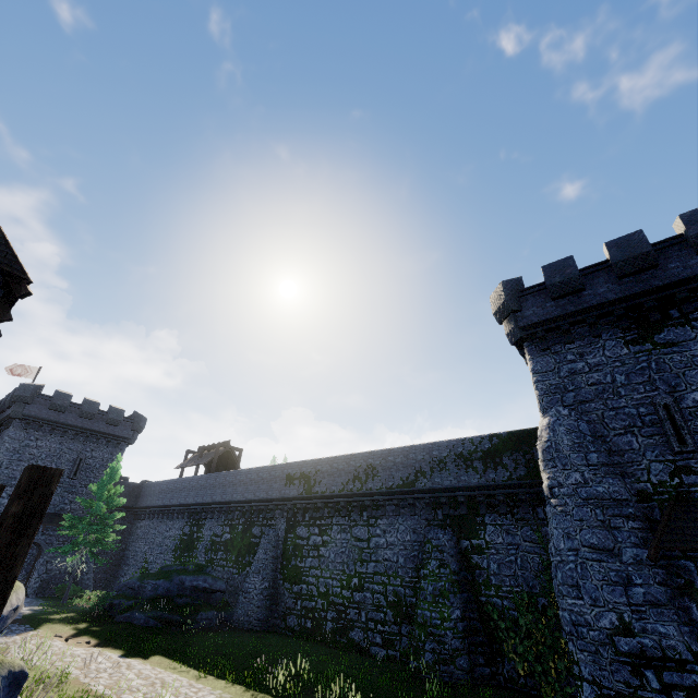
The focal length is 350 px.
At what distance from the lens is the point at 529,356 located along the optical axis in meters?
16.5

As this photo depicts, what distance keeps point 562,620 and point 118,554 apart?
141 ft

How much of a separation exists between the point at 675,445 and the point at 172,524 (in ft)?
127

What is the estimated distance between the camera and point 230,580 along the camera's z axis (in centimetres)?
2639

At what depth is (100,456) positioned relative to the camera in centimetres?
3656

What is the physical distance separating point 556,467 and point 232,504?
83.2 feet

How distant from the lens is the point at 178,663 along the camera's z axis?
14.5 m

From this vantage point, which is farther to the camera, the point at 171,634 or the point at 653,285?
the point at 171,634

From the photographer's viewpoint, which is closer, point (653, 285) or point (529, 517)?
point (653, 285)

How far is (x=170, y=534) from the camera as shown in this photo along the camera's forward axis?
3375 cm

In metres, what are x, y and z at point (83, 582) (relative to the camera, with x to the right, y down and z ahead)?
(-24.61, 21.68, 32.34)

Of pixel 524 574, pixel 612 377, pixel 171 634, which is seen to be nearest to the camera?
pixel 612 377

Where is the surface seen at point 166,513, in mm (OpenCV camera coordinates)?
(-18468, 16593, 35281)

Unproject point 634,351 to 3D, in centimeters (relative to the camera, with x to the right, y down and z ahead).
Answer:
(1134, 11, 1388)

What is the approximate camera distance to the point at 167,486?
36.9m

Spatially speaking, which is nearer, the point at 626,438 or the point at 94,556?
the point at 626,438

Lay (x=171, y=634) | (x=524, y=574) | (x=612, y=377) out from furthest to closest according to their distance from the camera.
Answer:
(x=171, y=634) > (x=524, y=574) > (x=612, y=377)

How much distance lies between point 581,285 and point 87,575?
4580 centimetres

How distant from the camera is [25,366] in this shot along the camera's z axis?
38531mm

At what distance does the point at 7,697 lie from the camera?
298 inches

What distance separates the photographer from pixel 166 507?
35.6 m

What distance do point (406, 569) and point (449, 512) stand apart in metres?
3.94

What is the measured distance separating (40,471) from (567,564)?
48.2 ft
